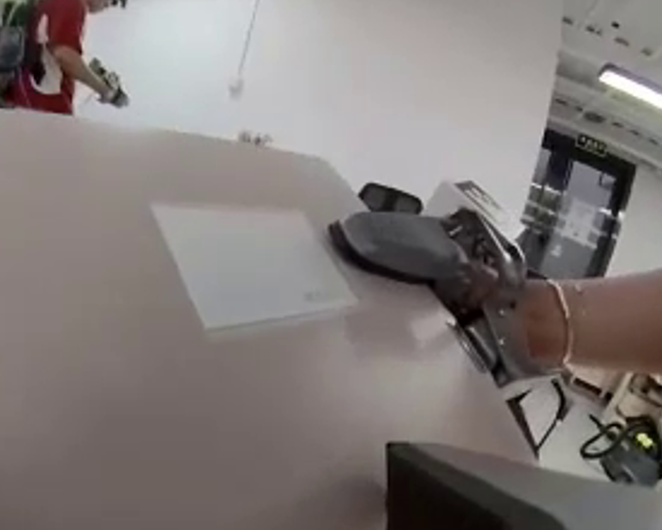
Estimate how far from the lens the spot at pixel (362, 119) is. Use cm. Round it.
Somewhere near 230 cm.

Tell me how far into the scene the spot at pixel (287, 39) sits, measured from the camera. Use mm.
Close to 2339 mm.

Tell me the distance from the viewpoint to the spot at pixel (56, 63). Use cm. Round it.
121 cm from the camera.

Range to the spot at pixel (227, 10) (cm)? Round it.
Around 240 cm.

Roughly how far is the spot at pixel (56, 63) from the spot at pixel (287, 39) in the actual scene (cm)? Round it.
About 160 cm.

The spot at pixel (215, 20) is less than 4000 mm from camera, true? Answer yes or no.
Yes

